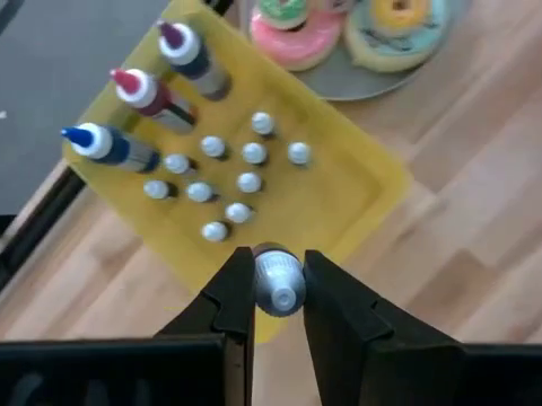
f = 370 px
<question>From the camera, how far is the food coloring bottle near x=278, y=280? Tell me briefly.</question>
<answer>9.3 cm.</answer>
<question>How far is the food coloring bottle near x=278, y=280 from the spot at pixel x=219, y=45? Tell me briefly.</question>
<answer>Around 32.5 cm.</answer>
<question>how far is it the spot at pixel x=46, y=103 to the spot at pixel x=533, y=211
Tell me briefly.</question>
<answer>~157.6 cm</answer>
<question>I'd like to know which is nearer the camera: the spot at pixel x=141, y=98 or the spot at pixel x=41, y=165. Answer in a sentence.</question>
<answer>The spot at pixel x=141, y=98 is in front.</answer>
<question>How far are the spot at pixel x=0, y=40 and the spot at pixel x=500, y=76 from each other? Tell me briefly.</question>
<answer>Roughly 180.5 cm.</answer>
